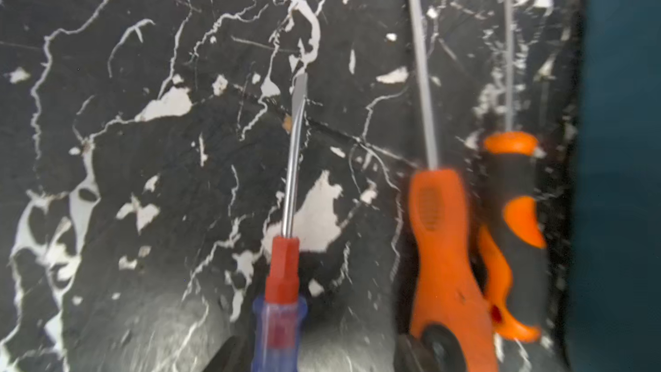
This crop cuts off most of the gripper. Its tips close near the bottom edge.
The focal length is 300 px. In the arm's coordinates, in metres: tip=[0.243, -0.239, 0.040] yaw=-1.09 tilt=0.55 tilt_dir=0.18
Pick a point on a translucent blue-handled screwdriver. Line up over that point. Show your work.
Translucent blue-handled screwdriver: pixel (281, 273)
Spot straight below the gripper: (312, 315)
Offset right in the picture ≈ -0.014 m
Offset up in the picture ≈ 0.019 m
Picture right, in the arm's axes = (cos(yaw), sin(yaw)) = (cos(-1.09), sin(-1.09)) = (0.462, -0.887)
Picture up, in the arm's axes = (-sin(yaw), cos(yaw)) = (0.887, 0.462)
Move = offset right × picture right + offset up × picture up = -0.014 × (0.462, -0.887) + 0.019 × (0.887, 0.462) = (0.010, 0.021) m
New position = tip + move = (0.243, -0.239) + (0.010, 0.021) = (0.253, -0.218) m
Distance to move = √(0.010² + 0.021²) = 0.023 m
Already lined up (within 0.02 m)? 0.023 ≥ 0.02, so no
